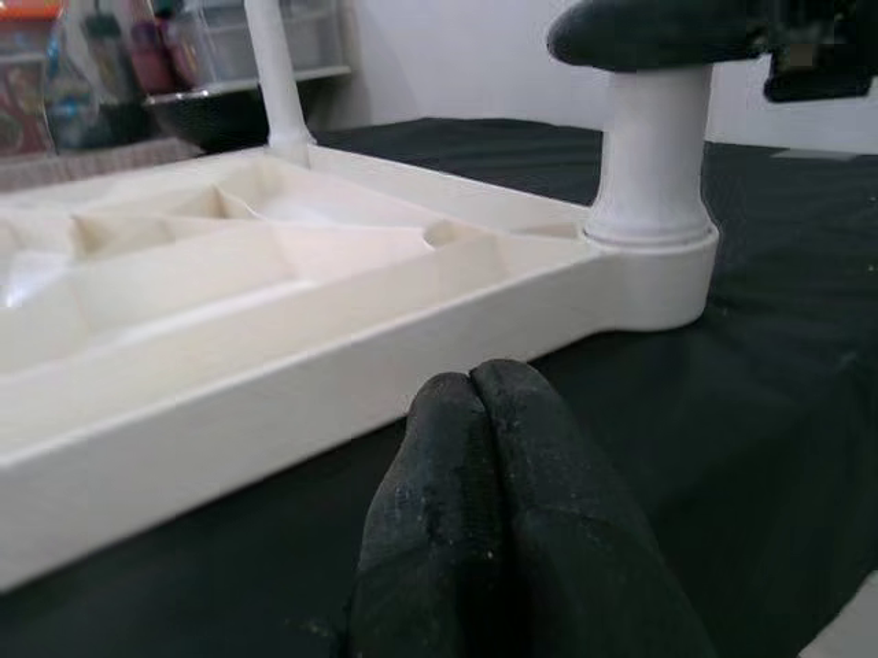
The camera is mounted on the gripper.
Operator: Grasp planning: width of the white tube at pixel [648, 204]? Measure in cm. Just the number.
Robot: 3.7
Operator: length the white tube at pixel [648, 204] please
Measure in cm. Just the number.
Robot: 6.3
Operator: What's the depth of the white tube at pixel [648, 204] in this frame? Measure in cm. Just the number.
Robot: 22.0
